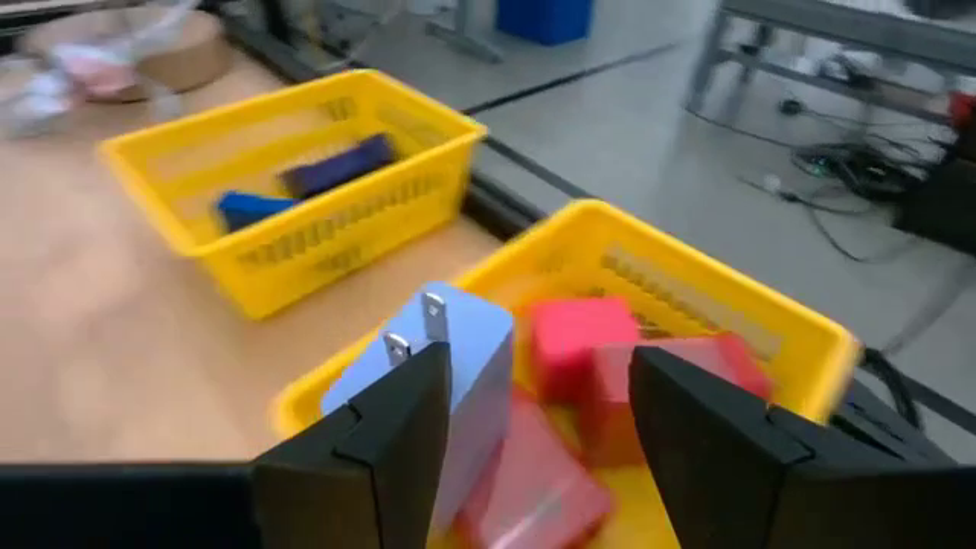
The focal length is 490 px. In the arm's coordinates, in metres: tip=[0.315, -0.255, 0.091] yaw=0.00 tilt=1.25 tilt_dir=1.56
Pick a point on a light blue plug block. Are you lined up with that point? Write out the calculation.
Light blue plug block: at (482, 337)
Spot straight below the gripper: (518, 504)
Offset right in the image ≈ -0.013 m
Offset up in the image ≈ 0.016 m
Image right, in the arm's axes = (cos(yaw), sin(yaw)) = (cos(0.00), sin(0.00)) = (1.000, 0.000)
Image up, in the arm's axes = (-sin(yaw), cos(yaw)) = (0.000, 1.000)
Move = offset right × image right + offset up × image up = -0.013 × (1.000, 0.000) + 0.016 × (0.000, 1.000) = (-0.013, 0.016) m
Target = tip + move = (0.315, -0.255) + (-0.013, 0.016) = (0.302, -0.239) m
Length of the move = √((-0.013)² + 0.016²) = 0.021 m
Lined up (within 0.02 m)? 0.021 ≥ 0.02, so no
